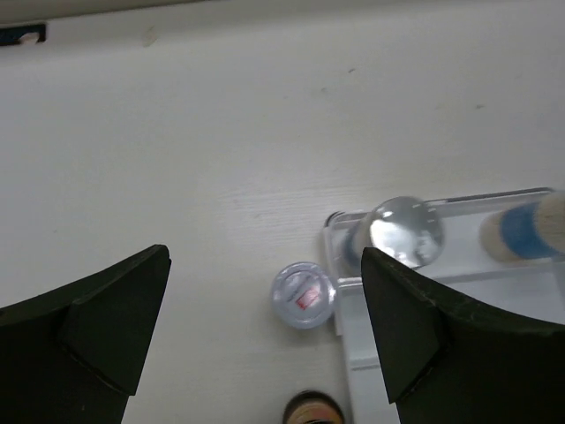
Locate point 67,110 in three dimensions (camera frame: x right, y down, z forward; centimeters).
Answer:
(-29.0, -14.6, 47.8)

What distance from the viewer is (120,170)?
1.491 ft

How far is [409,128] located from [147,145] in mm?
347

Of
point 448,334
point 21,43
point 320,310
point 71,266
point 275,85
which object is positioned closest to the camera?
point 448,334

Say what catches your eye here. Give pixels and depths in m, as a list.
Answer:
- silver-capped bottle (405, 231): 0.262 m

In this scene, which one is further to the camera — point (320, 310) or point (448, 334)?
point (320, 310)

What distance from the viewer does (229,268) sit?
1.380 feet

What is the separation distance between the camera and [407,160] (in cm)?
44.4

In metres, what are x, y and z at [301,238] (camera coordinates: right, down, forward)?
(0.031, 0.028, 0.426)

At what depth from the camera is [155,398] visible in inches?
15.37

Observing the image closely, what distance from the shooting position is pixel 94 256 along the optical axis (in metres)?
0.43

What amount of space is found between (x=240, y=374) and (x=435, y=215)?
0.903ft

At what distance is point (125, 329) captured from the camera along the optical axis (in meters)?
0.11

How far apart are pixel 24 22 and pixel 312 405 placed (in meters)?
0.66

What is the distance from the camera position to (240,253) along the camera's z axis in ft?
1.39

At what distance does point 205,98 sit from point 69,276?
0.945ft

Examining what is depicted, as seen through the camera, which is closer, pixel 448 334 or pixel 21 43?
pixel 448 334

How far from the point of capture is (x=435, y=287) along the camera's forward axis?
0.10m
